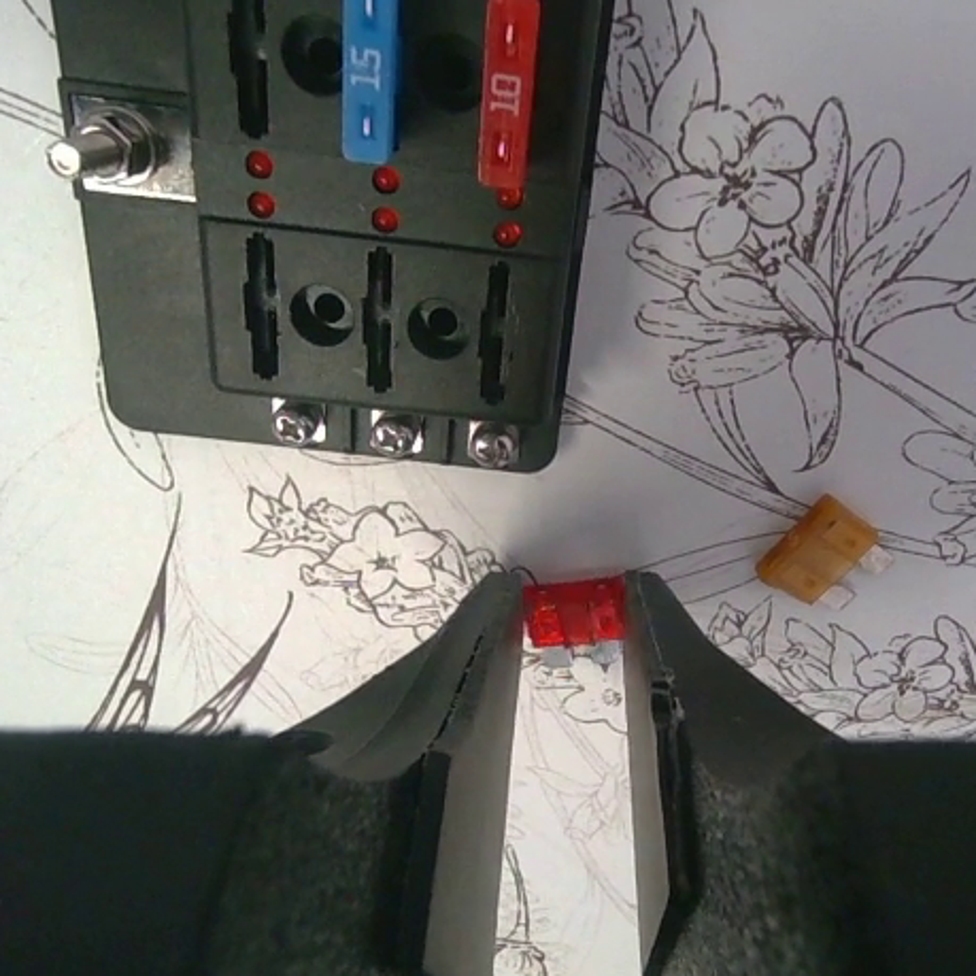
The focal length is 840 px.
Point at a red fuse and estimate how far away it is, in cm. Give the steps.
Position in the image: (570, 613)
Edge pixels: (572, 583), (578, 644)
Size in pixels = √((578 − 572)² + (644 − 583)²) = 61 px
Physical size ≈ 1.1 cm
Distance = focal length × physical size / size in pixels = 840 × 1.1 / 61 = 15.1 cm
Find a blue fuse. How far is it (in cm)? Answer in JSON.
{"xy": [377, 124], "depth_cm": 8.8}
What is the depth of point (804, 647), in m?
0.158
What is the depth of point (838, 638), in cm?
15.8
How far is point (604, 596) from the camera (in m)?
0.150
